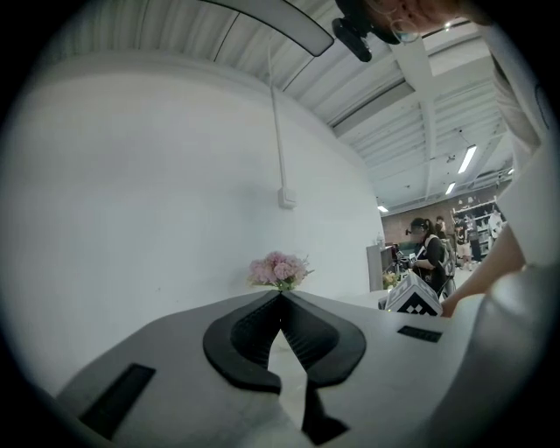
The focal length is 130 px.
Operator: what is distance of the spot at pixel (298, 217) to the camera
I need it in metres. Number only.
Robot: 0.711
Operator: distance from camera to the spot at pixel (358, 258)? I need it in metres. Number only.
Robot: 1.075
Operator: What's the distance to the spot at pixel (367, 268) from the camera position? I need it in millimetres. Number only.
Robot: 1172
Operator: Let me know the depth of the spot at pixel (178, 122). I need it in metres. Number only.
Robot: 0.412
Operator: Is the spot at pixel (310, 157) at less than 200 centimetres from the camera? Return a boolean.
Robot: True
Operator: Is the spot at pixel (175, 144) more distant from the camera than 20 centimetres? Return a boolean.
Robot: True
